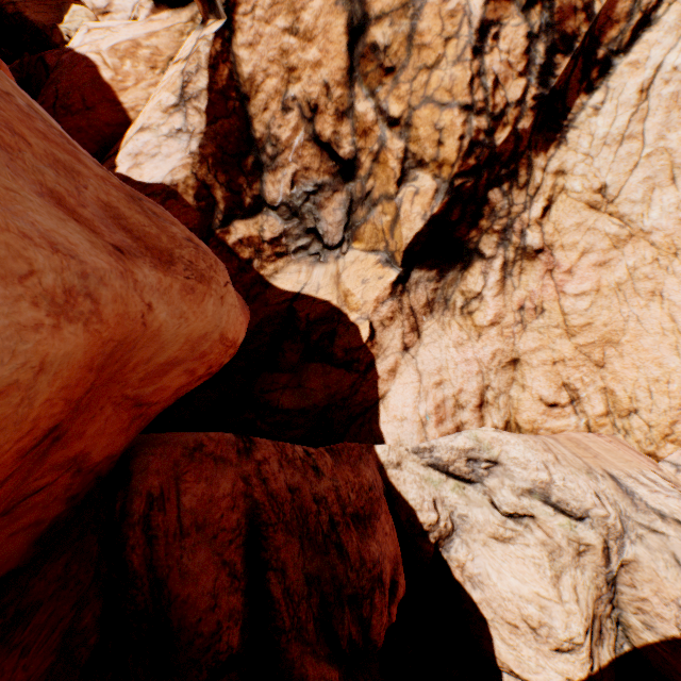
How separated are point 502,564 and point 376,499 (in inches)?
174

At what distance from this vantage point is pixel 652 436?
1269 centimetres

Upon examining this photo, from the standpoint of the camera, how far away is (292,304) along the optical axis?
14.3m

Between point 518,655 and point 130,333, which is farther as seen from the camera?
point 518,655

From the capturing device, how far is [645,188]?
42.3 ft

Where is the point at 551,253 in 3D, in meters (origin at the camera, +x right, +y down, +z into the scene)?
(8.13, -3.34, 13.11)

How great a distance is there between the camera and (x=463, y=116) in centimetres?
1130

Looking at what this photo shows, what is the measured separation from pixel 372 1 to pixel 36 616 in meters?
17.8

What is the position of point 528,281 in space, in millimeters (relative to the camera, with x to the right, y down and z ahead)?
(7403, -2328, 13422)

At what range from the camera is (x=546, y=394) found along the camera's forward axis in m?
13.0

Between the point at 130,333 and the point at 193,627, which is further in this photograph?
the point at 193,627

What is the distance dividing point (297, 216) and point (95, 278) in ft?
44.8

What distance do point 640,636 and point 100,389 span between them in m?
14.0

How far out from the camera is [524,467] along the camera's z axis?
992 cm

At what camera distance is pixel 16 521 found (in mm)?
4906

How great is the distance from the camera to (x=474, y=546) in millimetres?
10242

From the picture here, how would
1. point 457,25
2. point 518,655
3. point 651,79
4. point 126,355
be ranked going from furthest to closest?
point 651,79 > point 457,25 > point 518,655 > point 126,355

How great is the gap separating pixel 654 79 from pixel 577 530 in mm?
15539

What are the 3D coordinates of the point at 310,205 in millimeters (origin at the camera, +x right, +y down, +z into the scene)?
(-1390, -6167, 15602)

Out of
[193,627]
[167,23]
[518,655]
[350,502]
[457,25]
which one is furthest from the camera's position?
[167,23]

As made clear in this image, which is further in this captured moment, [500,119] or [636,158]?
[636,158]

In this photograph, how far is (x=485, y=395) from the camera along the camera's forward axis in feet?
42.9

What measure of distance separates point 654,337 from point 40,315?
17271 mm
